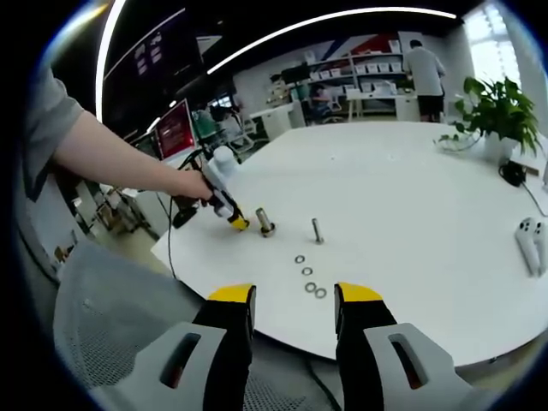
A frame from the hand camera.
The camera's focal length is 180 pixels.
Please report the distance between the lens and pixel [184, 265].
39.5 cm.

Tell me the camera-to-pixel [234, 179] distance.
75.2 cm.

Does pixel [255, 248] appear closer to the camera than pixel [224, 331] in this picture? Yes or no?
No.

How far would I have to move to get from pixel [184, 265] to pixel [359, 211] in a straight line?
44.6 cm.

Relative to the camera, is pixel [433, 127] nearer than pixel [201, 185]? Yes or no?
No.

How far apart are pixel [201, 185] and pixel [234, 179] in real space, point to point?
42.7 cm.

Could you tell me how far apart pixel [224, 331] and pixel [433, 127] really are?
118.0 cm.

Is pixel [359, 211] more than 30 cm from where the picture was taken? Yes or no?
Yes.

